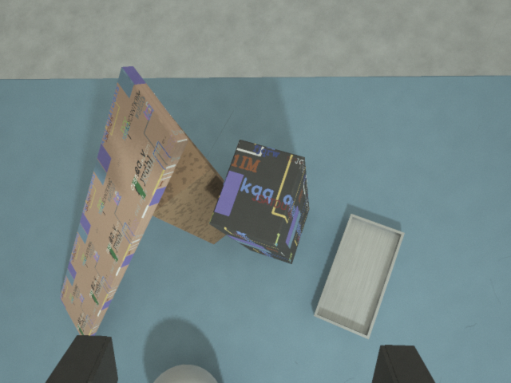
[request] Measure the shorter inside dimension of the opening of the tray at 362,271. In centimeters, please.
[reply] 3.7 centimeters
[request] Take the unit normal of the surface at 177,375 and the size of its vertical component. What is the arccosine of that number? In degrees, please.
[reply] 59 degrees
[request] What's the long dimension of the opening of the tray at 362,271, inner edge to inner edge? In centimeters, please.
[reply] 7.7 centimeters
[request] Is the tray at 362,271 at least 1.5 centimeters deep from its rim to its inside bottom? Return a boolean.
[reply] false
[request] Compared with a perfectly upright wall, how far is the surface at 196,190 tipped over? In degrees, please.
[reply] 0 degrees
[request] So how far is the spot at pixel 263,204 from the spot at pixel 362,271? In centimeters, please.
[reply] 14.3 centimeters
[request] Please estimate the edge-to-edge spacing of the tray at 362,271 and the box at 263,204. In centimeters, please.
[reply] 2.9 centimeters
